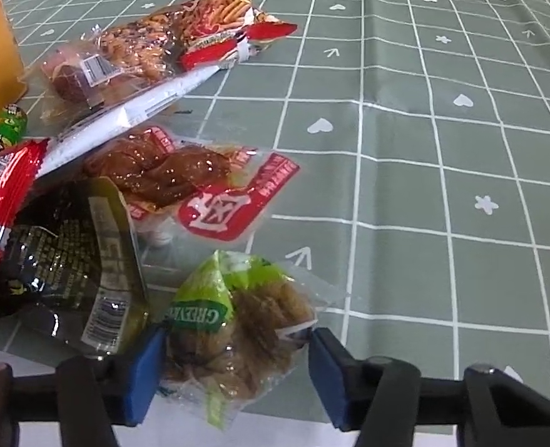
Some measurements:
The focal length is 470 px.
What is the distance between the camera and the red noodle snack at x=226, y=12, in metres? 0.303 metres
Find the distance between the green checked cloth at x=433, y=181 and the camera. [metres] 0.243 metres
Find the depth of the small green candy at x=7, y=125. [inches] 10.4 inches
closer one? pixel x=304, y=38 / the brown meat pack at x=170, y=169 the brown meat pack at x=170, y=169
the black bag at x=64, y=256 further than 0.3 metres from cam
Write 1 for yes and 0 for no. 0
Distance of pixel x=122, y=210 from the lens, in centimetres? 18.0 centimetres
